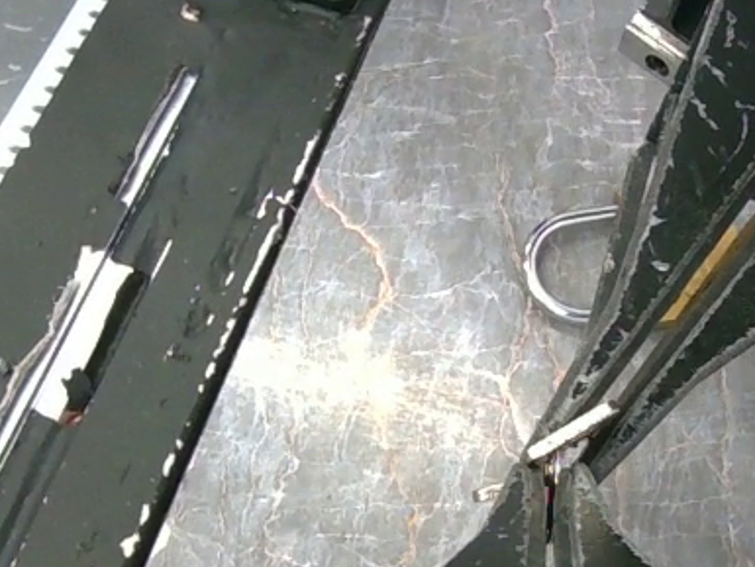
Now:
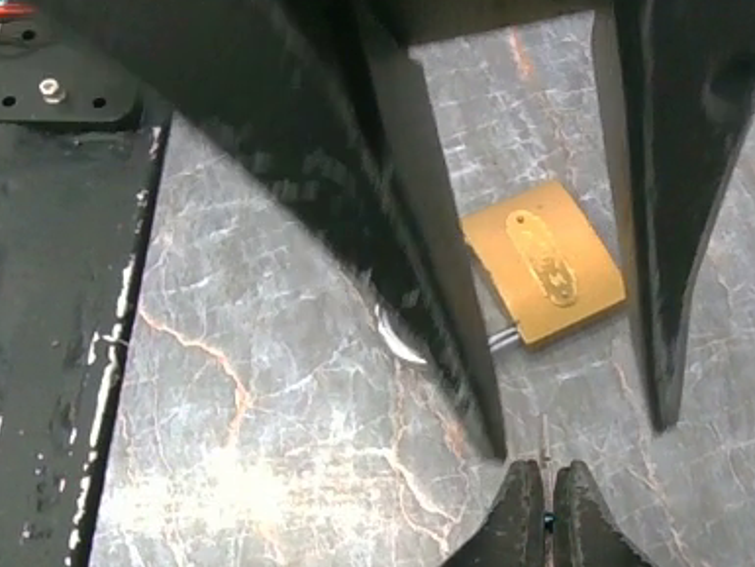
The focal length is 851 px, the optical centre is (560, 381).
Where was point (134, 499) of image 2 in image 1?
[270, 351]
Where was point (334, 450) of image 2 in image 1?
[454, 362]
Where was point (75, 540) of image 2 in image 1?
[211, 371]
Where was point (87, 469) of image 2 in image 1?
[235, 312]
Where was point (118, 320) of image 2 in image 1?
[292, 186]
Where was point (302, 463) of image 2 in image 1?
[424, 366]
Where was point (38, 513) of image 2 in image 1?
[184, 337]
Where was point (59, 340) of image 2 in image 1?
[237, 188]
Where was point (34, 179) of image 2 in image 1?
[248, 33]
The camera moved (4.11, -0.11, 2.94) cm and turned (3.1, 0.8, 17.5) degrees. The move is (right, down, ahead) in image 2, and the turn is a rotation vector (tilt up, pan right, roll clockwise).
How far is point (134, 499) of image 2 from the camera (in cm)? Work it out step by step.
Same point in image 1: (270, 351)
Lens distortion: small
With the camera's turn undone = (270, 351) rotated by (-3.1, -0.8, -17.5) degrees = (268, 487)
Shift in x = 268 - 134 = 134 px
Pixels from centre = 268 - 560 = -292 px
Depth = (focal length × move right - pixels from centre × move ahead) / shift = (851 × 4.11 - (-292) × 2.94) / 134 = (3497.61 - (-858.48)) / 134 = 4356.09 / 134 = 32.5 cm
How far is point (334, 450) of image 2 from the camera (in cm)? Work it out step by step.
Same point in image 1: (454, 362)
Lens distortion: small
With the camera's turn undone = (454, 362) rotated by (-3.1, -0.8, -17.5) degrees = (448, 442)
Shift in x = 448 - 334 = 114 px
Pixels from centre = 448 - 560 = -112 px
Depth = (focal length × move right - pixels from centre × move ahead) / shift = (851 × 4.11 - (-112) × 2.94) / 114 = (3497.61 - (-329.28)) / 114 = 3826.89 / 114 = 33.6 cm
